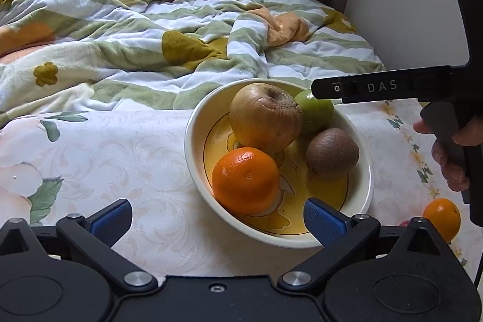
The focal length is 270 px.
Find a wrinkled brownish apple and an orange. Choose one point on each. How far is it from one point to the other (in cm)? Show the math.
Wrinkled brownish apple: at (264, 117), depth ≈ 23.1 cm
Orange: at (246, 180), depth ≈ 20.5 cm
Offset in the image plane ≈ 5.4 cm
Depth offset = 23.1 − 20.5 = 2.6 cm
Straight-line distance = √(offset in the image plane² + depth offset²) = √(5.4² + 2.6²) = 6.0 cm
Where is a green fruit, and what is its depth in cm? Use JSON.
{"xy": [317, 115], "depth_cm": 26.9}
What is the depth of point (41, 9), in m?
0.57
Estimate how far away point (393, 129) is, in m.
0.34
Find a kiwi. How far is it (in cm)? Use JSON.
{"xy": [332, 153], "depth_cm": 24.4}
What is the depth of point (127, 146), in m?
0.27
